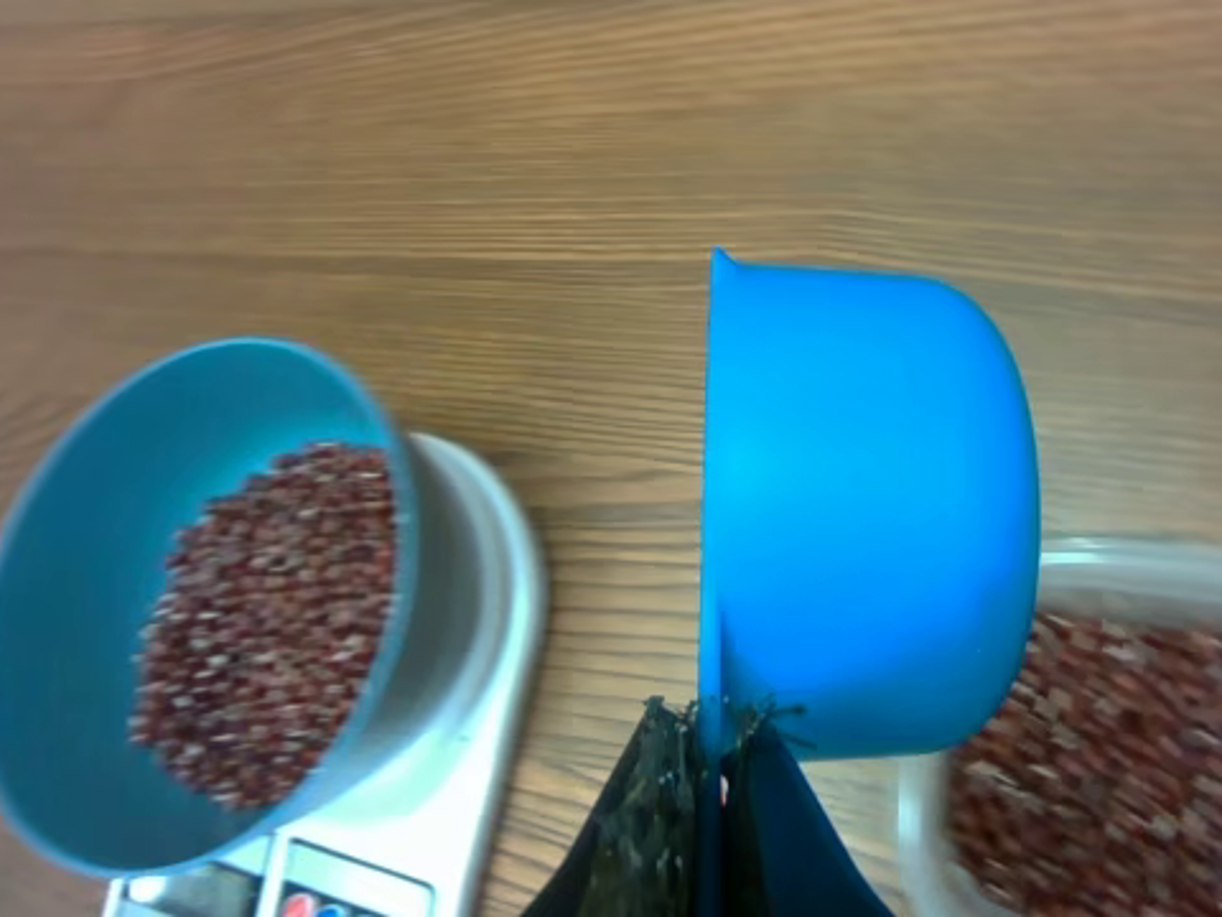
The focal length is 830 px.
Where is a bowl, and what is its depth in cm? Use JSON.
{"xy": [240, 398], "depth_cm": 30.4}
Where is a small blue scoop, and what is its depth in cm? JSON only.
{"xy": [869, 472], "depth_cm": 10.6}
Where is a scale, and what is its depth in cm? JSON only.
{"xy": [383, 857], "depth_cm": 29.8}
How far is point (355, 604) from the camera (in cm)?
29.5
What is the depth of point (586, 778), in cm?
31.0
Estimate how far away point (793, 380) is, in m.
0.109
